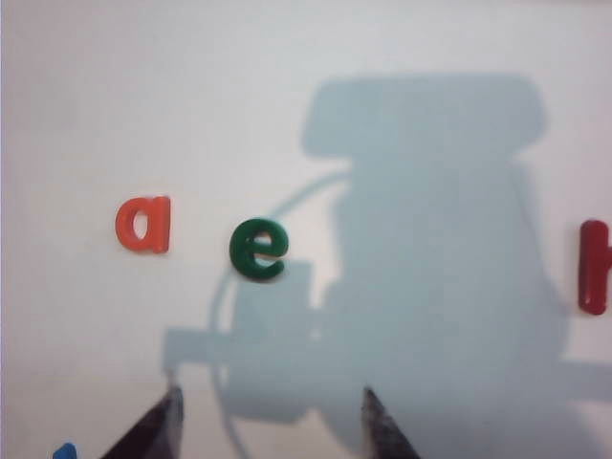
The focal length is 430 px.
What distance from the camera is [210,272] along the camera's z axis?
0.17m

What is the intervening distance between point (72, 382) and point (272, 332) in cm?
9.3

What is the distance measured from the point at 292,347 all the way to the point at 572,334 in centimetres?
10.0

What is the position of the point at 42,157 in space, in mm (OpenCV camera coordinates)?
(-115, -30, 187)

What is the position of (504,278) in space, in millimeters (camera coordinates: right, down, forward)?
(68, 18, 155)

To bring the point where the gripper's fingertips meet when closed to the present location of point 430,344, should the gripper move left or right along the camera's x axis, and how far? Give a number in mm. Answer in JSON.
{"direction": "right", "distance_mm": 53}

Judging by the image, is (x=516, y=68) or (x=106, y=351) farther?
(x=106, y=351)

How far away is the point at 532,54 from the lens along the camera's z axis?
0.490 feet

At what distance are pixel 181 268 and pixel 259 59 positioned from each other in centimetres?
8.8

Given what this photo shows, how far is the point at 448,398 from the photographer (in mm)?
160

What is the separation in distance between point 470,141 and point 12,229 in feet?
0.63

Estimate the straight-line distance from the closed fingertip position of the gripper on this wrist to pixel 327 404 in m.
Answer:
0.08

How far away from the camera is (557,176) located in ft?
0.49

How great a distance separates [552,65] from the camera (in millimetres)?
148

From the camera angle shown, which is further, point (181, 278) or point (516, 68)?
point (181, 278)

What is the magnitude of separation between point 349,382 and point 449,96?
4.40 inches

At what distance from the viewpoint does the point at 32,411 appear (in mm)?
193

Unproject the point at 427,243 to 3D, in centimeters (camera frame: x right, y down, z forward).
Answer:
(4.2, 0.6, 15.9)

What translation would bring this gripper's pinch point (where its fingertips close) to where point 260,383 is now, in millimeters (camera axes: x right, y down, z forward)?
(-11, 25, 77)

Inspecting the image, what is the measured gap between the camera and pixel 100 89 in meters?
0.18

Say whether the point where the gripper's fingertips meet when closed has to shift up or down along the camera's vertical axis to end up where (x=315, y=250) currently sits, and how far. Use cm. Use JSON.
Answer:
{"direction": "up", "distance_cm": 2.9}

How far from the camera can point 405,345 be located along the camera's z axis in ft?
0.53

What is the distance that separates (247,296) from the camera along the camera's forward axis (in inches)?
6.79

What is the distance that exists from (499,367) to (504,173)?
6.9 centimetres
